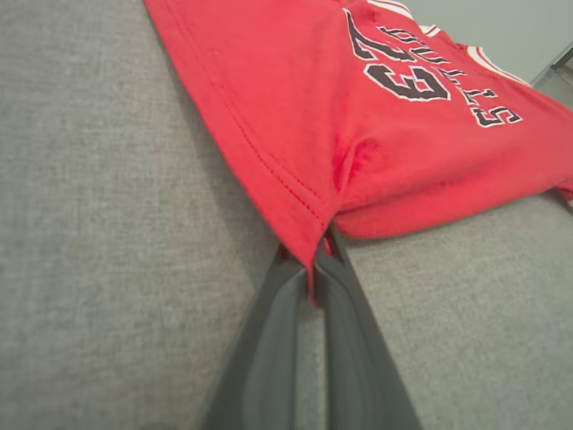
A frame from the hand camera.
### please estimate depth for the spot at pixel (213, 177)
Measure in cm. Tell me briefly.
Depth: 11.9 cm.

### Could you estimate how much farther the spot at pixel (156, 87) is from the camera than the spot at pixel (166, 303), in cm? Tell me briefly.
Around 4.1 cm, I think.

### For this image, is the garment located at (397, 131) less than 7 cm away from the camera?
No

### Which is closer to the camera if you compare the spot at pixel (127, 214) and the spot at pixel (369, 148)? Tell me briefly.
Should be the spot at pixel (127, 214).

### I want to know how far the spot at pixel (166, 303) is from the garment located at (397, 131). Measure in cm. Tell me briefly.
About 13.5 cm.

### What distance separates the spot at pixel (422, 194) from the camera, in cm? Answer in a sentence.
I'd say 14.9 cm.

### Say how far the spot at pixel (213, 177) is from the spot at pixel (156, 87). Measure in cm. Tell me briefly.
Roughly 5.4 cm in a straight line.

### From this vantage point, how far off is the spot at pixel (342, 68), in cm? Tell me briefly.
17.0 cm, roughly.

